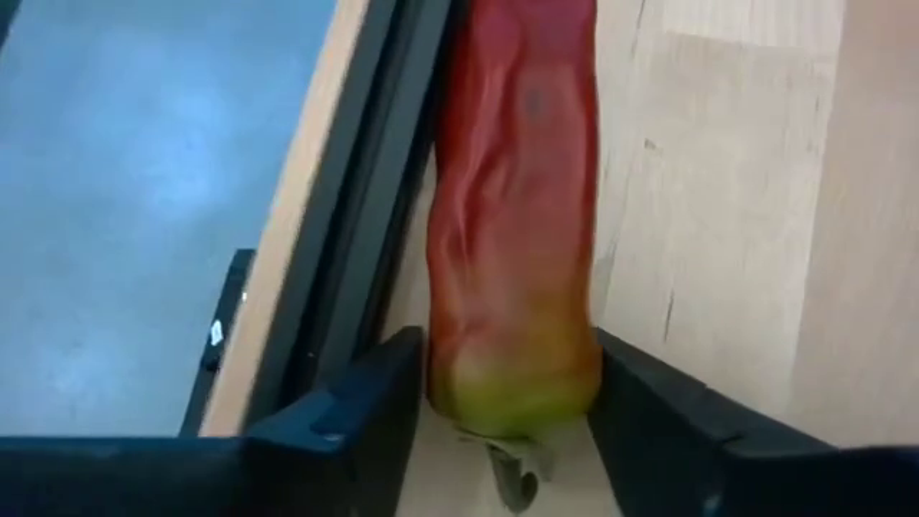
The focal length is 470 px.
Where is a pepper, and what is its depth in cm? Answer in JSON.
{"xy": [514, 356], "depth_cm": 8.9}
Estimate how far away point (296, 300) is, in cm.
10.3
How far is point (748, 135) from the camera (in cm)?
12.1
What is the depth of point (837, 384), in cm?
11.0
